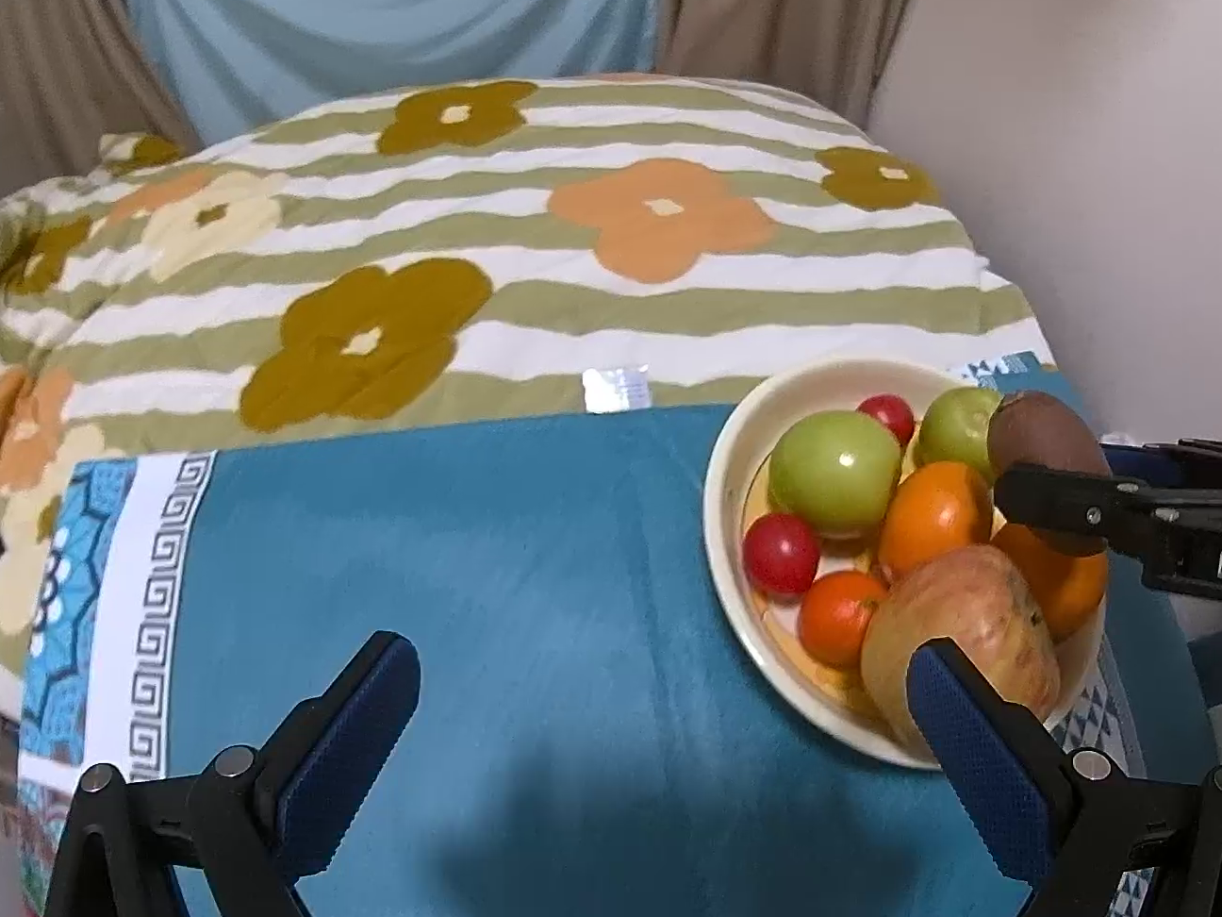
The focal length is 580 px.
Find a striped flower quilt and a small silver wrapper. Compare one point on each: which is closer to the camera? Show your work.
Striped flower quilt: pixel (501, 255), depth ≈ 62.2 cm
Small silver wrapper: pixel (616, 387), depth ≈ 53.6 cm
Depths: 53.6 < 62.2
Answer: small silver wrapper
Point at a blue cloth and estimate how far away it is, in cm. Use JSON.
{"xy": [501, 575], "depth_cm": 23.3}
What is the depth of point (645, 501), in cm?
26.0
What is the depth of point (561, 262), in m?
0.626
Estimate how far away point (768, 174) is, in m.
0.789
